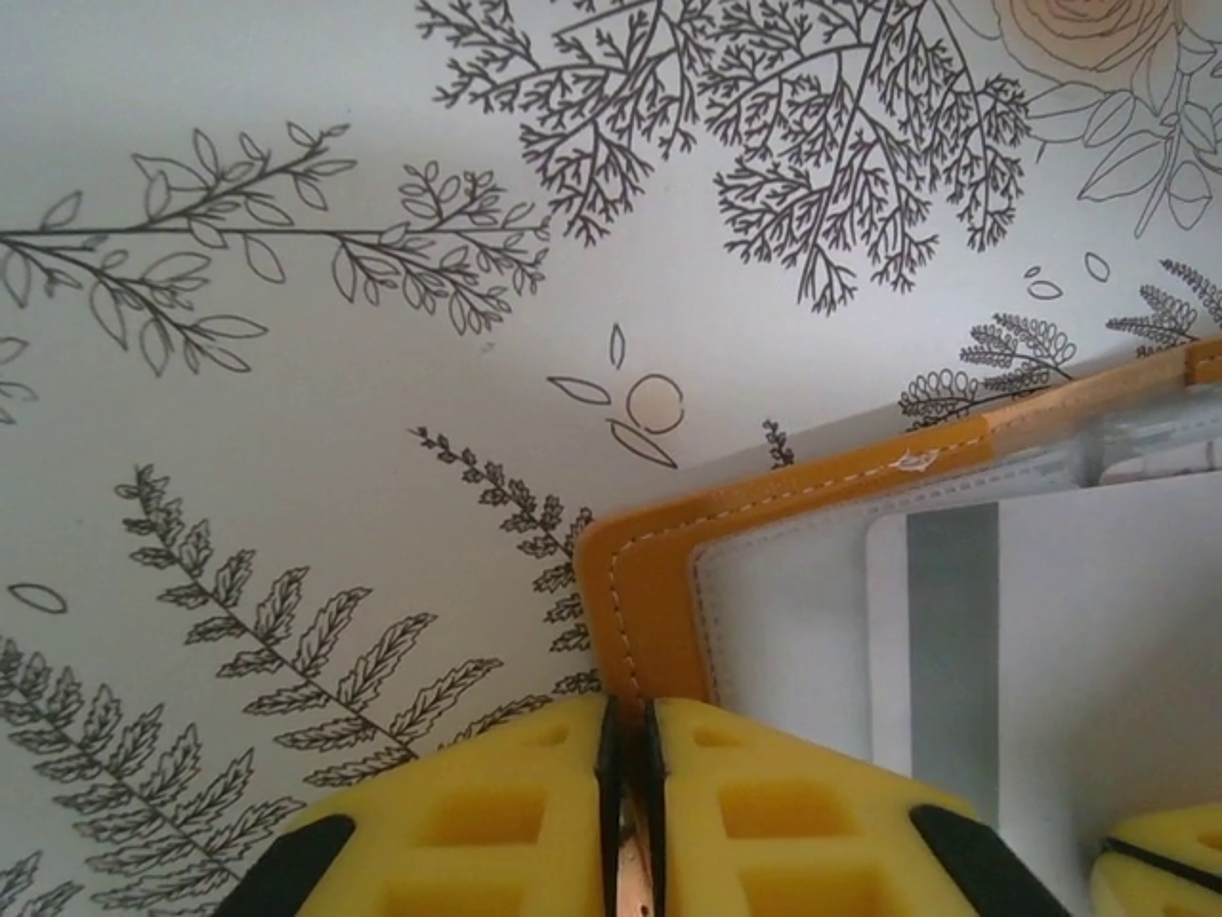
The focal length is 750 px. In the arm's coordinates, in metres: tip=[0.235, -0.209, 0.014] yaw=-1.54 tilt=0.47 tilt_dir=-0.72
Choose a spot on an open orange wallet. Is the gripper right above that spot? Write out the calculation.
Open orange wallet: pixel (640, 575)
Going straight down, the gripper lands at: (631, 732)
Offset right in the image ~ 0.002 m
Offset up in the image ~ 0.020 m
Image right, in the arm's axes = (cos(yaw), sin(yaw)) = (cos(-1.54), sin(-1.54)) = (0.031, -1.000)
Image up, in the arm's axes = (-sin(yaw), cos(yaw)) = (1.000, 0.031)
Move = offset right * image right + offset up * image up = 0.002 * (0.031, -1.000) + 0.020 * (1.000, 0.031) = (0.020, -0.001) m
New position = tip + move = (0.235, -0.209) + (0.020, -0.001) = (0.255, -0.210) m
Distance to move = sqrt(0.020**2 + (-0.001)**2) = 0.02002 m
Lined up (within 0.02 m)? 0.02002 >= 0.02, so no
